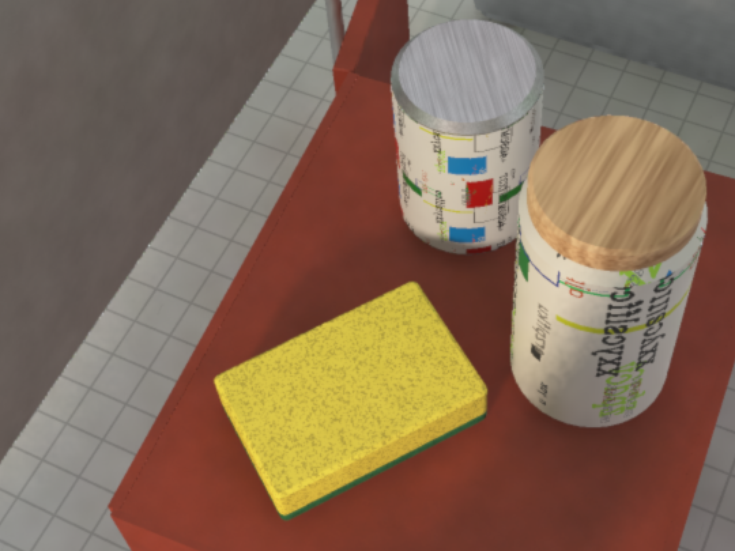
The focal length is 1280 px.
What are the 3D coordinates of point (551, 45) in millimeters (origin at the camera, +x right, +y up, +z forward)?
(140, 175, 972)

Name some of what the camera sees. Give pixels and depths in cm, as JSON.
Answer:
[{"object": "sponge", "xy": [351, 399], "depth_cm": 61.5}, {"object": "laptop", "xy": [724, 6], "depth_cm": 81.9}, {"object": "jar", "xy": [603, 267], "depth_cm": 51.2}]

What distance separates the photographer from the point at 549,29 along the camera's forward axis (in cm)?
96.7

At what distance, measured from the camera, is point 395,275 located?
2.252ft

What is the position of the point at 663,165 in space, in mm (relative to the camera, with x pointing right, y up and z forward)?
(121, 45, 524)

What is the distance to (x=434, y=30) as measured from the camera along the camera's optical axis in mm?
632

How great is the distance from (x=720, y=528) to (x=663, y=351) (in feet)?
0.726

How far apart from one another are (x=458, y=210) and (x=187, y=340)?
271mm

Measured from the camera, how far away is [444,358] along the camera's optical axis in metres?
0.623

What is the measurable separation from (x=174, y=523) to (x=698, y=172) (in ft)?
0.969

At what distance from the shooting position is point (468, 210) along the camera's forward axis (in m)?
0.651

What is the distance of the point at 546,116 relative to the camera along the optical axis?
935 mm

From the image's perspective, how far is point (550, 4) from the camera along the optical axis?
924 mm

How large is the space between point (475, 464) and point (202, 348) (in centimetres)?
15.6

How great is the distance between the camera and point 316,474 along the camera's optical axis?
59.5 centimetres
